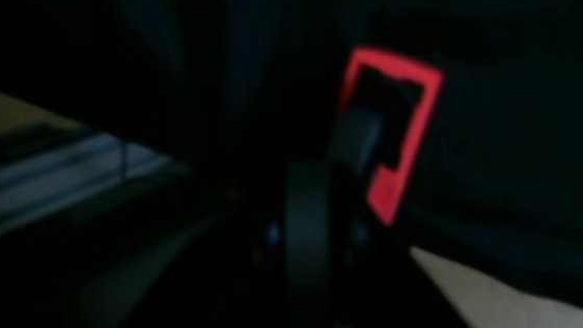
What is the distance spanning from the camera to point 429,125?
176mm

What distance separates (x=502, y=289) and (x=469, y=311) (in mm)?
81

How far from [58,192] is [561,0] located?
1.486 feet

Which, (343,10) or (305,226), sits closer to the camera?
(305,226)

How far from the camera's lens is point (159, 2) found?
0.213 m

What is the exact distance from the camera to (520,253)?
0.567ft

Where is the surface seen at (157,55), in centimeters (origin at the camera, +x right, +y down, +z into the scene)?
(-5.1, -4.0, 22.0)

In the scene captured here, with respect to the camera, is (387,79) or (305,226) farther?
(387,79)

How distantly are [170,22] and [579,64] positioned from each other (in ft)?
0.451

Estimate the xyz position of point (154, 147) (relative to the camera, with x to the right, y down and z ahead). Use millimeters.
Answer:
(-56, -6, 232)

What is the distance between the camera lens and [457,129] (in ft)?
0.565

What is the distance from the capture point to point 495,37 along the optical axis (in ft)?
0.528

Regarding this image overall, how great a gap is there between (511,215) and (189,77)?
4.88 inches

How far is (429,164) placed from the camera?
0.180 m

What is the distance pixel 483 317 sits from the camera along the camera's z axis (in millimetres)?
992

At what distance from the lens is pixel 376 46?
0.177 metres

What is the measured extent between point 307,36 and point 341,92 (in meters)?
0.021

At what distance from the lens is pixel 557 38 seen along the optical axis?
15.3cm

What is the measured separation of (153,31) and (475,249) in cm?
14.0

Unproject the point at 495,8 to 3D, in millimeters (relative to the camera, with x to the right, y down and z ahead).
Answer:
(56, -42, 159)
